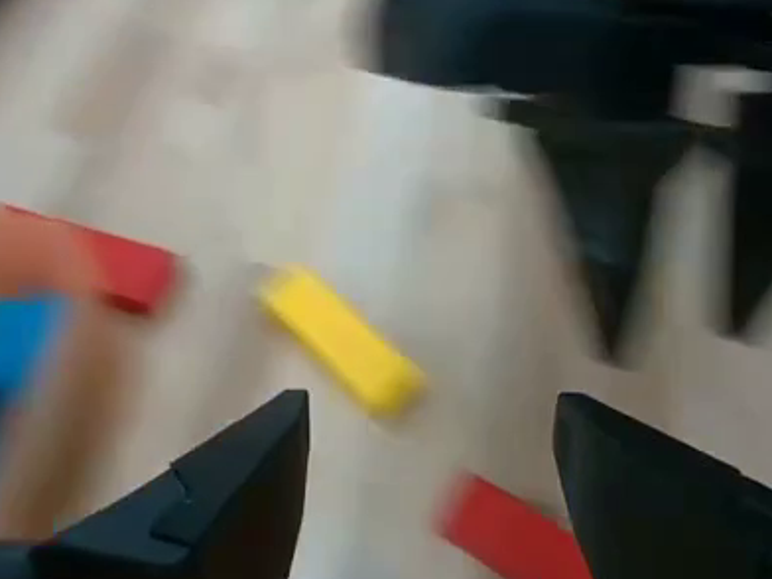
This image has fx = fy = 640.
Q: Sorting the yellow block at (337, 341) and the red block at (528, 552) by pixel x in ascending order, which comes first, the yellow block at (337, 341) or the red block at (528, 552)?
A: the yellow block
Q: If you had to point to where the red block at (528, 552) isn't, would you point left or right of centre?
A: left
